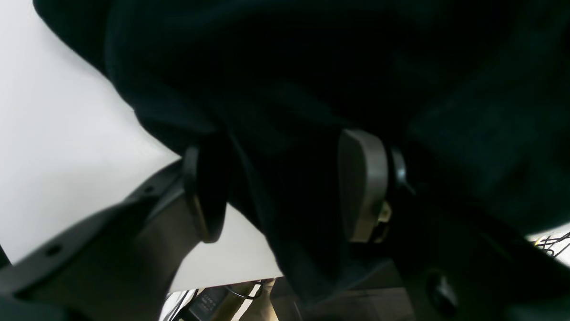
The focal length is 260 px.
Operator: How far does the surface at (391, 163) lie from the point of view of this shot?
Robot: 80 mm
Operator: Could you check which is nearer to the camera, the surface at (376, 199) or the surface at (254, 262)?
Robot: the surface at (376, 199)
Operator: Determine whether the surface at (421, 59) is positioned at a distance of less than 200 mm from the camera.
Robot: yep
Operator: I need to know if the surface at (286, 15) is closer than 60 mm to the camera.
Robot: nope
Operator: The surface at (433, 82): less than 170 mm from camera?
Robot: yep
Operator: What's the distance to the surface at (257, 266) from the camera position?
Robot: 181 mm
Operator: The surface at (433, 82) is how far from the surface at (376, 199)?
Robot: 70 mm
